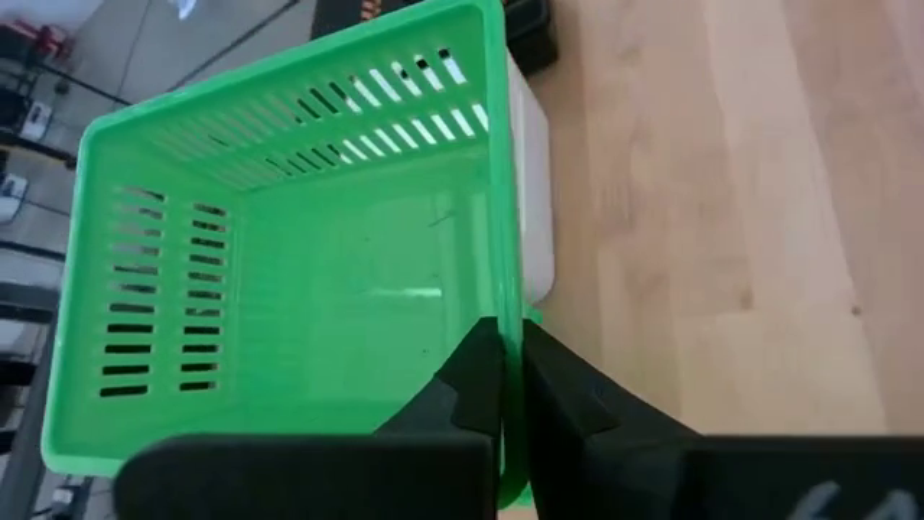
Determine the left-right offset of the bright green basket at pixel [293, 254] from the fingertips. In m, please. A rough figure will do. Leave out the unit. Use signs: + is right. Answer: -0.08
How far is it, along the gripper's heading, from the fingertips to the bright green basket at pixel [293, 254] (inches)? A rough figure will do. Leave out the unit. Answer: 4
